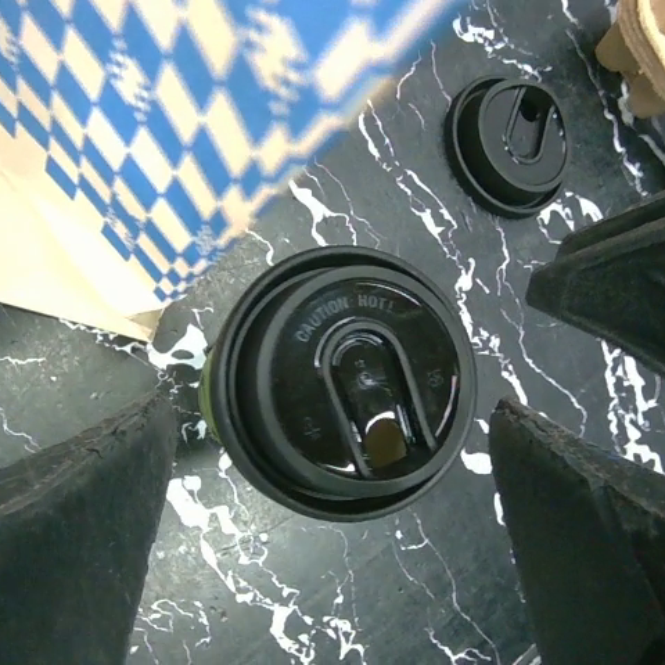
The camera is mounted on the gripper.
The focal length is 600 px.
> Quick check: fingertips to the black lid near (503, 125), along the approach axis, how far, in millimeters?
Around 240 millimeters to go.
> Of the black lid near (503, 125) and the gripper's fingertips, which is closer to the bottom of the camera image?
The gripper's fingertips are closer to the bottom edge than the black lid near (503, 125).
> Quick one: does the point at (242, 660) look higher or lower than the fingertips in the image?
The point at (242, 660) is lower in the image.
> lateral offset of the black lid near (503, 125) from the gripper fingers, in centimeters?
For the black lid near (503, 125): 9.9 centimeters right.
